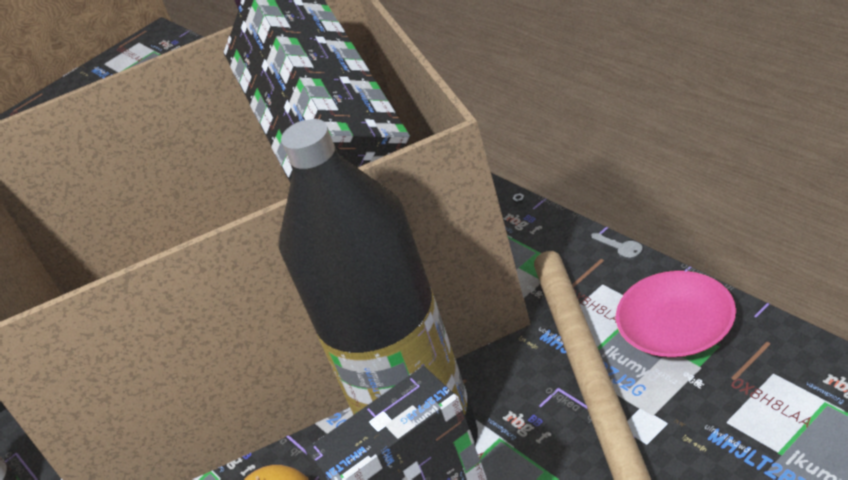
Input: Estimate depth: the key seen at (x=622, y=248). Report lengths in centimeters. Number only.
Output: 97.1
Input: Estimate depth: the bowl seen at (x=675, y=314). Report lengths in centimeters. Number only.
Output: 89.6
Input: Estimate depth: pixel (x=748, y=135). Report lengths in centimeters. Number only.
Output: 226.9
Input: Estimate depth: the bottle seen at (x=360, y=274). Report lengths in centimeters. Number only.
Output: 69.1
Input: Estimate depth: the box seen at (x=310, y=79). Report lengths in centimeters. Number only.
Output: 84.7
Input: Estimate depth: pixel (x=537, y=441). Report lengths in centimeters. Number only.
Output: 83.9
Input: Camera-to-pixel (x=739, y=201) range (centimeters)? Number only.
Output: 212.6
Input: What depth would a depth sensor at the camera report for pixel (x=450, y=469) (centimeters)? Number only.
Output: 68.3
